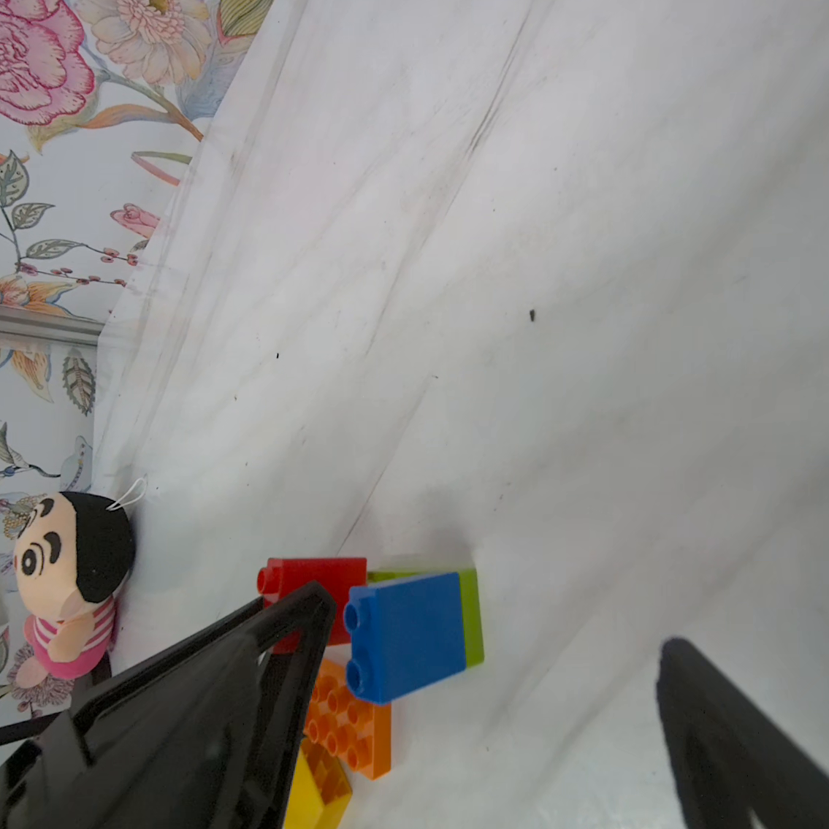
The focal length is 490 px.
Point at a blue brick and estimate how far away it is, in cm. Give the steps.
Location: (402, 613)
Endpoints: (351, 643), (463, 634)
Size in the image = sqrt((463 - 351)^2 + (643 - 634)^2) = 112 px
Actual size: about 3.8 cm
Distance from the camera = focal length * actual size / size in the image = 490 * 3.8 / 112 = 16.6 cm
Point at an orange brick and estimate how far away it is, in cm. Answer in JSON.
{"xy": [348, 723], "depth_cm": 21.8}
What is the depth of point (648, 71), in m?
0.159
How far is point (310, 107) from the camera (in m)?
0.328
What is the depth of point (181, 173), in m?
0.563
